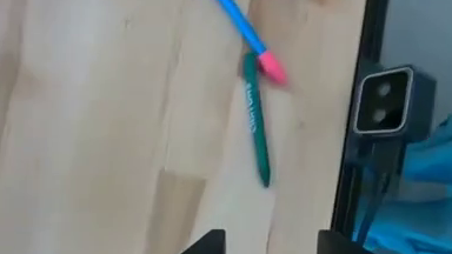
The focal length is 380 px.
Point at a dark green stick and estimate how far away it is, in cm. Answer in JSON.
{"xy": [252, 58], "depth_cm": 24.9}
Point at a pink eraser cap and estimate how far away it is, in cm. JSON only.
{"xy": [272, 68], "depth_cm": 25.2}
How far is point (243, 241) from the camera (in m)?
0.26
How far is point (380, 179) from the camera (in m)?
0.27
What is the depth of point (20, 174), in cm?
20.1
